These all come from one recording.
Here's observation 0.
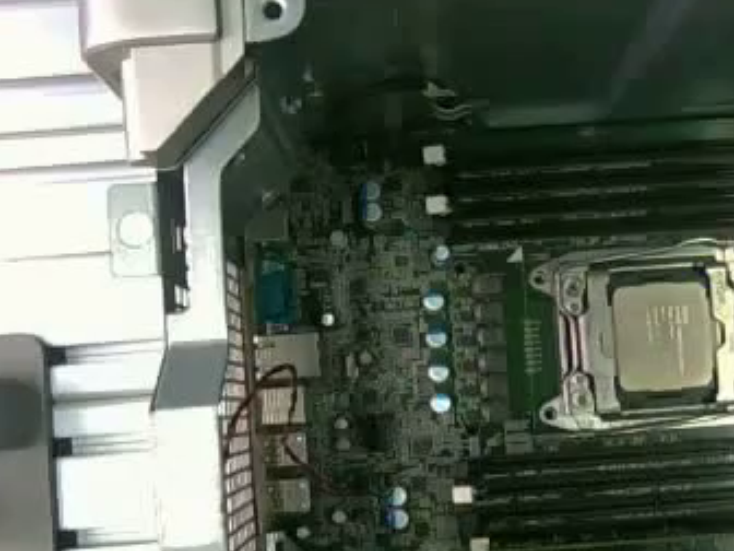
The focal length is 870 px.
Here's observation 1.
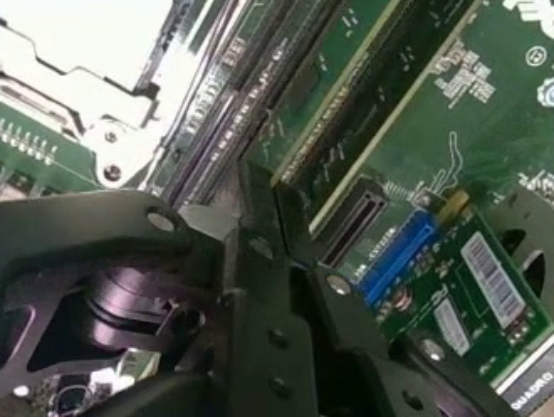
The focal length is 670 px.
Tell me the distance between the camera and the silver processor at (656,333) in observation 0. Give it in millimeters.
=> About 343 mm.
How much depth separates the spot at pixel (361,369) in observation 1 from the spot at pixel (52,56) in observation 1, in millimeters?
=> About 70 mm.
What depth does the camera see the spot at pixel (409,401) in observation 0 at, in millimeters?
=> About 352 mm.
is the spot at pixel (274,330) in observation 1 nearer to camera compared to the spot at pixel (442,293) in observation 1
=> Yes.
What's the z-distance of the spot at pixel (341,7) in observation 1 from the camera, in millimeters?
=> About 174 mm.
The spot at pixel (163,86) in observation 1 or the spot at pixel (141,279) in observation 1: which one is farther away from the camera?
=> The spot at pixel (163,86) in observation 1.
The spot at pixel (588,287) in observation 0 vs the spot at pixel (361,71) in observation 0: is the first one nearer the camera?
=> No.
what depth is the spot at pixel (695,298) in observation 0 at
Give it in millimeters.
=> About 344 mm.
